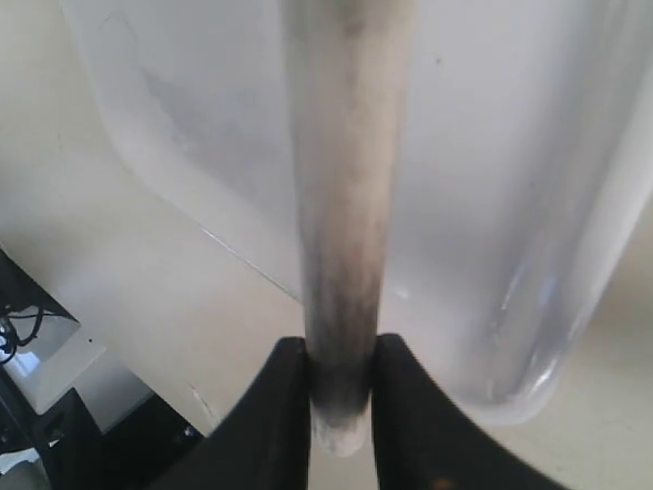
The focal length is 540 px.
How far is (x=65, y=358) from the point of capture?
1.149 meters

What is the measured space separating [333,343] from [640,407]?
7.0cm

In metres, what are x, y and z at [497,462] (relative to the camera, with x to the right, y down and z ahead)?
(0.022, 0.028, 0.071)

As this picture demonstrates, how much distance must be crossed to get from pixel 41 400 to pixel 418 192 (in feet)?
3.891

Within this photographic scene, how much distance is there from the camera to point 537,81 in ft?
0.300

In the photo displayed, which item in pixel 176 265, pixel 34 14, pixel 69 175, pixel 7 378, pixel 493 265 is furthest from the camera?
pixel 7 378

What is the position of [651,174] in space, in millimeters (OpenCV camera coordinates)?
(53, -12, 90)

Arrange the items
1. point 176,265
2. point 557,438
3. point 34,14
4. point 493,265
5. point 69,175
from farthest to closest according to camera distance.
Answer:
point 69,175, point 176,265, point 34,14, point 557,438, point 493,265

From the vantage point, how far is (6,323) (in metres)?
0.973

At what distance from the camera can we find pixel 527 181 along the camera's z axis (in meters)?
0.104

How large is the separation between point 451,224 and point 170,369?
361 mm

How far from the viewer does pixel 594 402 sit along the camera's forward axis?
0.421ft

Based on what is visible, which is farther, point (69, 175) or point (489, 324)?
point (69, 175)

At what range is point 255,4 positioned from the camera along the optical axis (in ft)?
0.435

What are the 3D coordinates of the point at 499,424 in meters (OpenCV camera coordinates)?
(0.050, 0.051, 0.159)

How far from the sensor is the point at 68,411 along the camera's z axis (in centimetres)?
111.5

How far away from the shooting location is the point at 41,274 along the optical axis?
64.7cm

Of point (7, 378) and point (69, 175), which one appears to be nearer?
point (69, 175)

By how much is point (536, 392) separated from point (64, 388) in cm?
115.1

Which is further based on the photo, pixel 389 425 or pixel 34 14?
pixel 34 14

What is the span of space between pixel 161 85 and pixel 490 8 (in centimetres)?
13.3

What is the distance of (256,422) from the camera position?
0.084m

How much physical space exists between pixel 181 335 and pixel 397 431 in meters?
0.294
